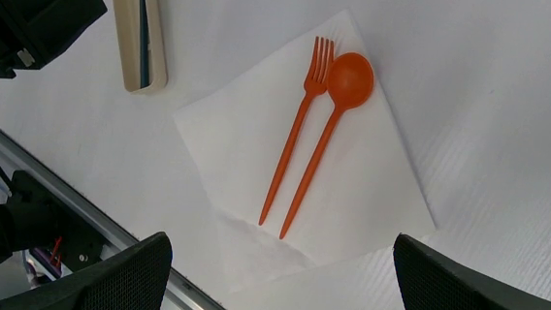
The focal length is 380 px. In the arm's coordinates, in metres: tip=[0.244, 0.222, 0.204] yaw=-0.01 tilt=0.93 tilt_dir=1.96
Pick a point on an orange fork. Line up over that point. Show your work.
Orange fork: at (325, 46)
Going straight down, the gripper lands at: (387, 211)
Gap right in the picture: about -0.053 m
Gap up in the picture: about 0.141 m
Picture right, in the arm's axes = (cos(yaw), sin(yaw)) = (cos(-0.01), sin(-0.01)) = (1.000, -0.010)
Picture up, in the arm's axes = (-sin(yaw), cos(yaw)) = (0.010, 1.000)
Move = gap right * picture right + gap up * picture up = -0.053 * (1.000, -0.010) + 0.141 * (0.010, 1.000) = (-0.052, 0.142) m
Goal = tip + move = (0.244, 0.222) + (-0.052, 0.142) = (0.192, 0.364) m
Distance to move = sqrt((-0.052)^2 + 0.142^2) = 0.151 m
Lined up to begin with (within 0.02 m)? 0.151 >= 0.02, so no
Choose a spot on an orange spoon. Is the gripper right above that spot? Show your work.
Orange spoon: at (350, 74)
Going straight down, the gripper lands at: (387, 211)
Gap right in the picture: about -0.027 m
Gap up in the picture: about 0.112 m
Picture right, in the arm's axes = (cos(yaw), sin(yaw)) = (cos(-0.01), sin(-0.01)) = (1.000, -0.010)
Picture up, in the arm's axes = (-sin(yaw), cos(yaw)) = (0.010, 1.000)
Move = gap right * picture right + gap up * picture up = -0.027 * (1.000, -0.010) + 0.112 * (0.010, 1.000) = (-0.026, 0.112) m
Goal = tip + move = (0.244, 0.222) + (-0.026, 0.112) = (0.218, 0.334) m
Distance to move = sqrt((-0.026)^2 + 0.112^2) = 0.115 m
Lined up (within 0.02 m)? 0.115 >= 0.02, so no
